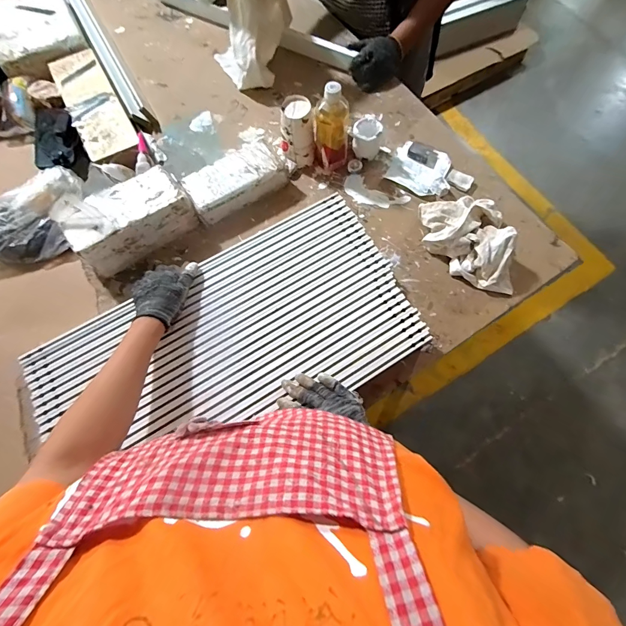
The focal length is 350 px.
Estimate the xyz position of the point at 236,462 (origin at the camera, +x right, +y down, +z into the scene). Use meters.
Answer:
(-0.055, 0.108, 0.255)

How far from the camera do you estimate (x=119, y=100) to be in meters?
0.832

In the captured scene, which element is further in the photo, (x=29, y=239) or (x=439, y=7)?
(x=439, y=7)

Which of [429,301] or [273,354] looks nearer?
[273,354]

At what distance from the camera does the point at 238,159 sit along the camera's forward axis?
76.2cm

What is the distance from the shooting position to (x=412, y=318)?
2.090 feet

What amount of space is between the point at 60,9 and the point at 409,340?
1220 mm

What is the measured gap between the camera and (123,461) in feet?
0.905

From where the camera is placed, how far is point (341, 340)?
2.059 feet

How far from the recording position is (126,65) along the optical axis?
0.936 metres

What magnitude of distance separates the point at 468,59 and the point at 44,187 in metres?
2.458

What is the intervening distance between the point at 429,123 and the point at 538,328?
1190 mm

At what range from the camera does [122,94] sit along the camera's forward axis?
33.33 inches

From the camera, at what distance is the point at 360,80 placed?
876 mm

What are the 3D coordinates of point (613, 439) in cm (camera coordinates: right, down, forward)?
(127.3, 53.5, 149.4)

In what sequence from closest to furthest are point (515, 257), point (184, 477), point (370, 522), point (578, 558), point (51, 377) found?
point (370, 522) < point (184, 477) < point (51, 377) < point (515, 257) < point (578, 558)

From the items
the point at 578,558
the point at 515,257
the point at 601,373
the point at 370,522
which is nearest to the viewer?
the point at 370,522

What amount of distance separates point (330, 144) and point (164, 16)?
775 mm

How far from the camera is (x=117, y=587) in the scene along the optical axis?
0.602 ft

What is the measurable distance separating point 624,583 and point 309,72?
2.058 m

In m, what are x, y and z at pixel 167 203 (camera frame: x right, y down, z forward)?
(-0.282, -0.212, 0.683)

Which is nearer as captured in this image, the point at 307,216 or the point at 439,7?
the point at 307,216

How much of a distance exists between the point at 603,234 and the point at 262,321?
236.4 centimetres
